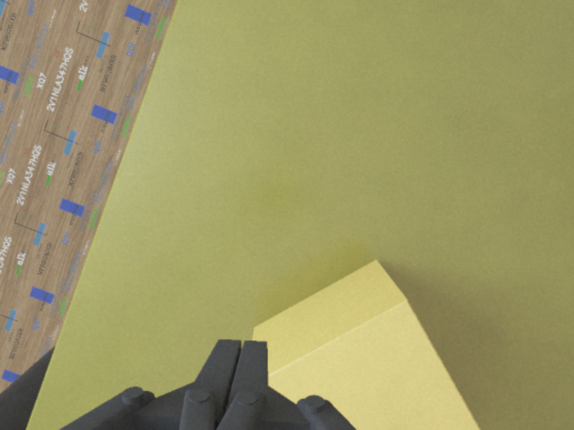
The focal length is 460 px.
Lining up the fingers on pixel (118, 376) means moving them 12 centimetres to the left and 12 centimetres down.
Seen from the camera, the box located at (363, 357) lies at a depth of 25 centimetres.
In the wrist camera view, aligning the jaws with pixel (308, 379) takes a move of 2 centimetres to the right and 7 centimetres down.
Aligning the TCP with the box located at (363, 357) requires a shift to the right.
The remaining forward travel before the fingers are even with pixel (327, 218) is 20 centimetres.
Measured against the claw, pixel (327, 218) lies right.
